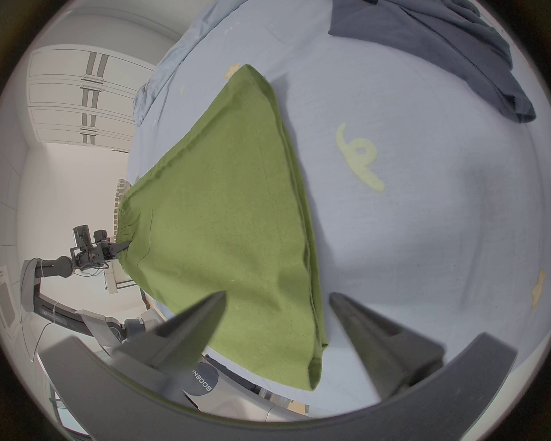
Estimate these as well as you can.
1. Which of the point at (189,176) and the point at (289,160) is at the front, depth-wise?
The point at (289,160) sits closer.
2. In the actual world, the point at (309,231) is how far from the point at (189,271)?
It's about 17.8 cm.
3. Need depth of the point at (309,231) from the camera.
Looks like 9.9 cm.
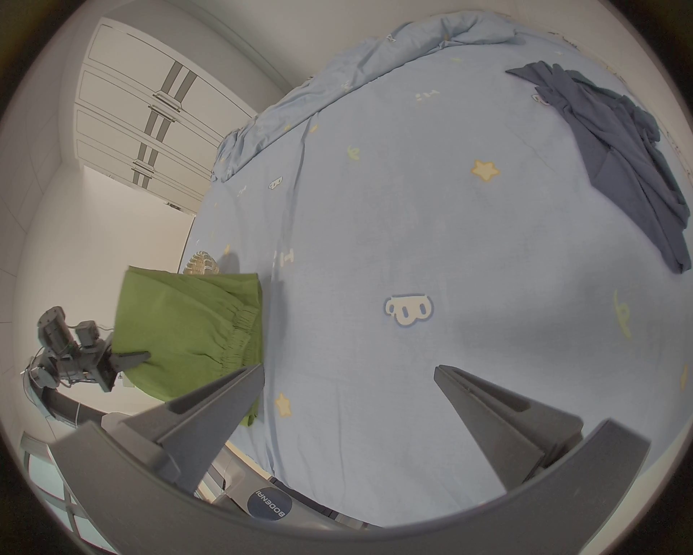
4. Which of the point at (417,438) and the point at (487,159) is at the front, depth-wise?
The point at (417,438) sits closer.
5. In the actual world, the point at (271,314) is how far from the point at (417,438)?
It's about 27.2 cm.
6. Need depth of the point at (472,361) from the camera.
Looks like 14.5 cm.
